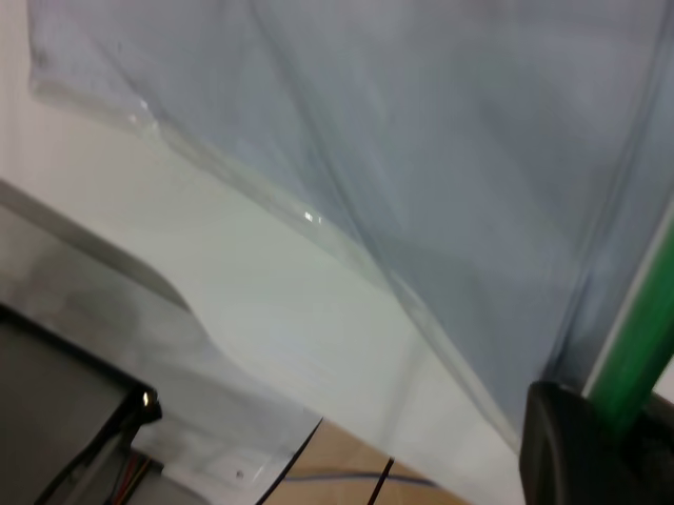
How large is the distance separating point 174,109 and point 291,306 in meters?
0.088

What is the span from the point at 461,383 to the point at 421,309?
0.123ft

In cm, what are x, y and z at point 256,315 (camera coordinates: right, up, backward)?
(-3.1, -2.4, -26.6)

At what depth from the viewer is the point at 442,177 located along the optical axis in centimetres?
22.4

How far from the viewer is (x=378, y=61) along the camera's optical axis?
21.0 centimetres

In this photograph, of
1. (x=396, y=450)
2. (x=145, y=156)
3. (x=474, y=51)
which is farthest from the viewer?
(x=396, y=450)

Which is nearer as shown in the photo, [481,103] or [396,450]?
[481,103]

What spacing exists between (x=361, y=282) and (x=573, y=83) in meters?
0.102

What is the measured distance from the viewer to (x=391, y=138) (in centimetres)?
22.1

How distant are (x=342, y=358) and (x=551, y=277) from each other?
90mm

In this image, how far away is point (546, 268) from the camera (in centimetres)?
23.0

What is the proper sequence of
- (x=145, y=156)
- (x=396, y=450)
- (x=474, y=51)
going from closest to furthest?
(x=474, y=51) < (x=145, y=156) < (x=396, y=450)

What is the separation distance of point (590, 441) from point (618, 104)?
0.136 meters

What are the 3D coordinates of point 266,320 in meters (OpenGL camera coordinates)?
(-0.027, -0.026, -0.266)

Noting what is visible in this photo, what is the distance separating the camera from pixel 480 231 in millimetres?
229

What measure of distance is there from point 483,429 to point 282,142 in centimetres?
14.6

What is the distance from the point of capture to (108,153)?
0.243 meters

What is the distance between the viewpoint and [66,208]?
0.848ft

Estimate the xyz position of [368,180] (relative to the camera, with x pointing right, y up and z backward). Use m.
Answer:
(0.013, 0.028, -0.229)

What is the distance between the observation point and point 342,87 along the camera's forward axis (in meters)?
0.216

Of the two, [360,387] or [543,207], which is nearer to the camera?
[543,207]

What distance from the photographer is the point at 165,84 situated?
227mm

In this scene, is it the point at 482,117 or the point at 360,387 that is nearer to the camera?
the point at 482,117
